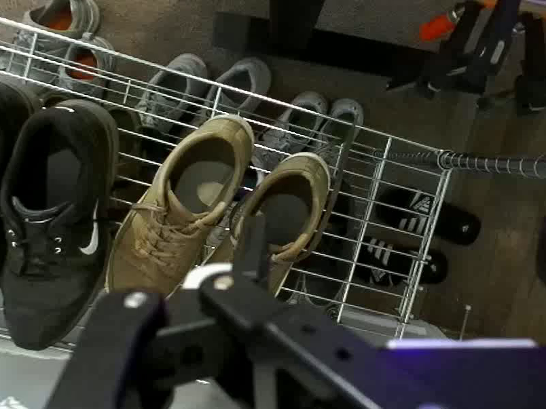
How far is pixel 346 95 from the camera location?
4.084 ft

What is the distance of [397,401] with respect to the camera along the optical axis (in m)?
0.072

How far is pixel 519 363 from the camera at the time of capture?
90mm

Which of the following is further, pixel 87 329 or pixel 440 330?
pixel 440 330

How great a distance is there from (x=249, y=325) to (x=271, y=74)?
119.4 centimetres

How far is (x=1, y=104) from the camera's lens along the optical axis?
0.528 metres

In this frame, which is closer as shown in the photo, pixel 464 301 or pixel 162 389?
pixel 162 389

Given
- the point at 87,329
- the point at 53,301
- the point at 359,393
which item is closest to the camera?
the point at 359,393

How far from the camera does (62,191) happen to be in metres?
0.547

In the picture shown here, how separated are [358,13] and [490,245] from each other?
69.7 centimetres

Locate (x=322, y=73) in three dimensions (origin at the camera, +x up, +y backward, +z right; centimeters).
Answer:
(33.0, -123.9, 12.6)

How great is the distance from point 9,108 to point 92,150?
0.093 metres

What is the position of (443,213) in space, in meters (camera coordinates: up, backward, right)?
(-0.024, -1.240, 0.434)

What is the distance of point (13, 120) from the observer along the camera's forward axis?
0.539 metres

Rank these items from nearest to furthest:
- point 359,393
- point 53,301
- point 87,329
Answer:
1. point 359,393
2. point 87,329
3. point 53,301

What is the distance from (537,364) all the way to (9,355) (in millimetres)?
741

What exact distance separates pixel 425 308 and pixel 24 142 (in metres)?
1.085

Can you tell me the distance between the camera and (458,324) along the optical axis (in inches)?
51.84

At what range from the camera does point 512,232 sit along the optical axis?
1290mm

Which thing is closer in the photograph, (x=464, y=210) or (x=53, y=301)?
(x=53, y=301)

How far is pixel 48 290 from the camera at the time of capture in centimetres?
59.6

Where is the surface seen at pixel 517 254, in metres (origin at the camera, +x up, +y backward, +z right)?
(-0.134, -1.297, 0.657)
